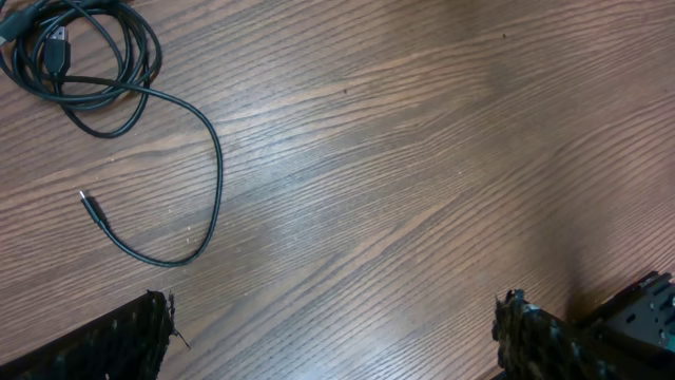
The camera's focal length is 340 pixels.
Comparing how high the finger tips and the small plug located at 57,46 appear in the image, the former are lower.
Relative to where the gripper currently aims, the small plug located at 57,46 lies 23.6cm left and 5.5cm up.
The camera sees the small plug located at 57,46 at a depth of 28.5cm.
